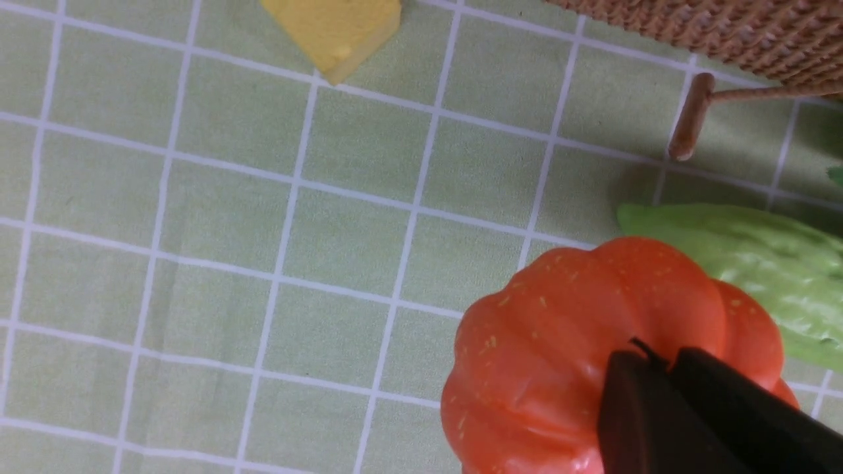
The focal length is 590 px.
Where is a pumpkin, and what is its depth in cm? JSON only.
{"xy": [560, 329], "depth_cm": 11.9}
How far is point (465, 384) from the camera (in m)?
0.128
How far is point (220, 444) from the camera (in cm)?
24.4
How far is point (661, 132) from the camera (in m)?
0.240
